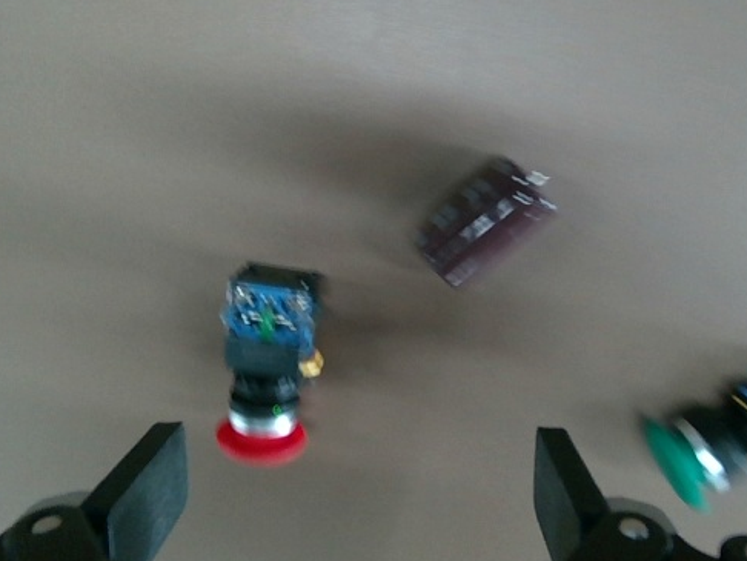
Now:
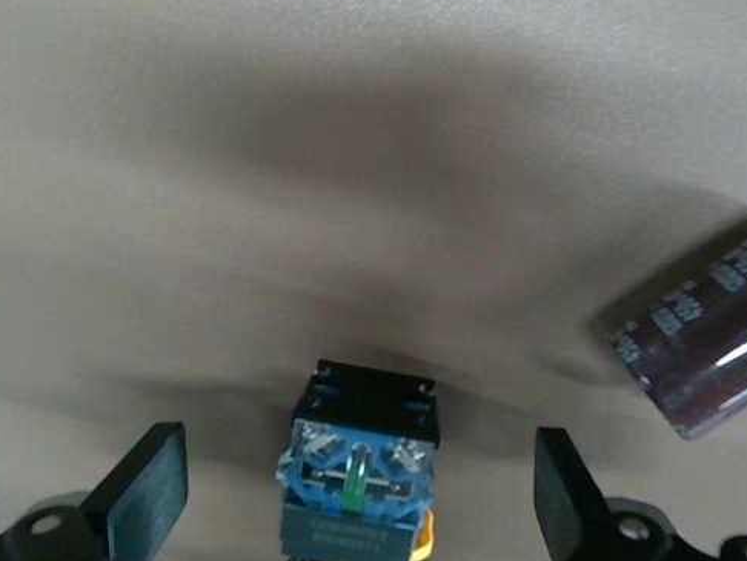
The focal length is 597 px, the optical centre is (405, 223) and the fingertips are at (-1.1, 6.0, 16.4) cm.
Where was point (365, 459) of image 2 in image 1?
[273, 309]
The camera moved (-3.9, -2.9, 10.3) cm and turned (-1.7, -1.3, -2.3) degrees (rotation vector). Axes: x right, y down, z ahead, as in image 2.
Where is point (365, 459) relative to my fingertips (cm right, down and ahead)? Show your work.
Match in image 1: (273, 309)
Lens distortion: small
Corrected for the turn = (273, 309) rotated by (1.7, 1.3, 2.3) degrees = (285, 286)
Disparity in y = 286 - 459 = -173 px
Pixels from centre = 286 - 223 = 63 px
Depth = (focal length * move down - pixels from centre * move ahead) / disparity = (597 * (-2.9) - 63 * 10.3) / (-173) = (-1731.3 - 648.9) / (-173) = -2380.2 / (-173) = 13.8 cm
Right of the camera = (x - centre x) * depth / focal length = (365 - 405) * 13.8 / 597 = -0.9 cm
Down from the camera = (y - centre y) * depth / focal length = (459 - 223) * 13.8 / 597 = 5.5 cm
Offset = (right, down, depth) - fingertips = (-0.9, 5.5, 13.8) - (-1.1, 6.0, 16.4) = (0.2, -0.5, -2.6) cm
Between the fingers? maybe
